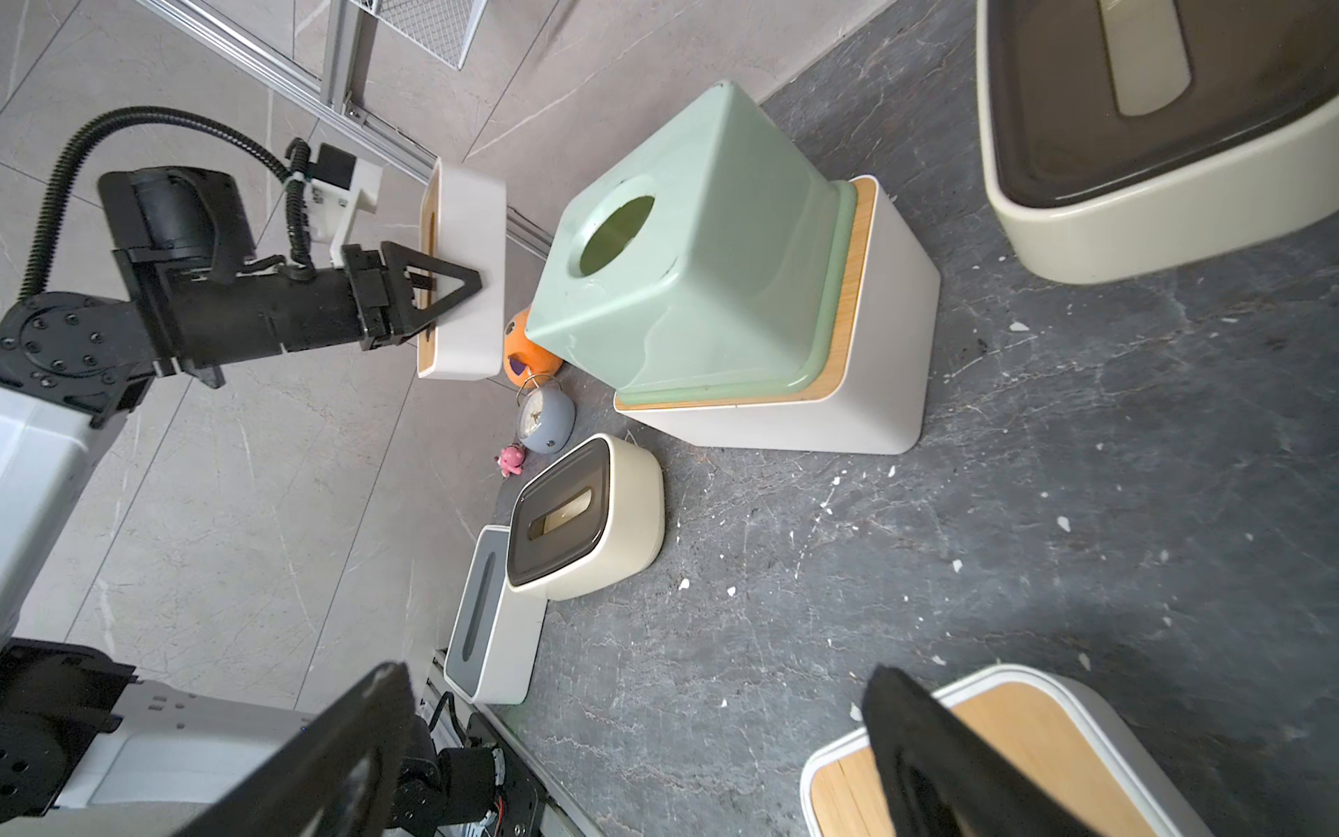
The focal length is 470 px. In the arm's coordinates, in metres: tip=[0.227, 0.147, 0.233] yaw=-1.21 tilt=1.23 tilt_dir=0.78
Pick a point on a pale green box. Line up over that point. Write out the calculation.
Pale green box: at (690, 283)
Going straight down, the gripper lands at: (1008, 727)
Gap right in the picture ~ -0.017 m
Gap up in the picture ~ 0.154 m
Picture right, in the arm's axes = (cos(yaw), sin(yaw)) = (cos(-1.21), sin(-1.21)) = (0.353, -0.936)
Picture up, in the arm's axes = (-sin(yaw), cos(yaw)) = (0.936, 0.353)
Move = gap right * picture right + gap up * picture up = -0.017 * (0.353, -0.936) + 0.154 * (0.936, 0.353) = (0.138, 0.070) m
Goal = tip + move = (0.227, 0.147) + (0.138, 0.070) = (0.365, 0.217) m
Length of the move = sqrt(0.138**2 + 0.070**2) = 0.155 m
Lined up before moving (within 0.02 m)? 0.155 >= 0.02, so no
